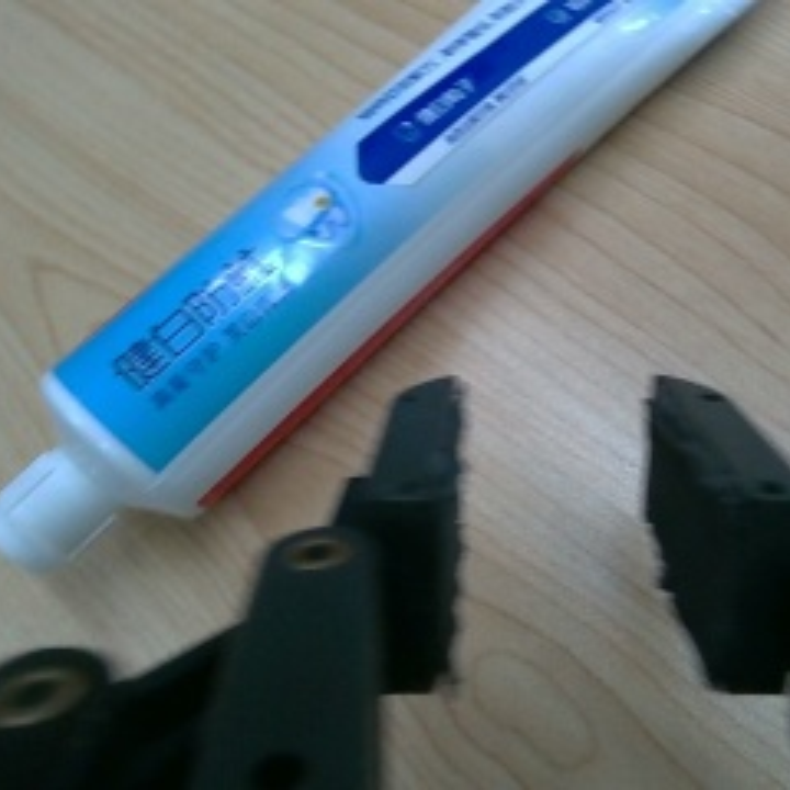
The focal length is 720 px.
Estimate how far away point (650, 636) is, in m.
0.130
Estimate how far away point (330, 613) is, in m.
0.062
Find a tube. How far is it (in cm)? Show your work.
Pixel: (340, 248)
Endpoints: (286, 171), (410, 316)
Size in pixels = sqrt((410 - 286)^2 + (316 - 171)^2) = 191 px
True size: about 3.7 cm
Depth = focal length * true size / size in pixels = 720 * 3.7 / 191 = 13.9 cm
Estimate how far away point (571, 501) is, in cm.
14.1
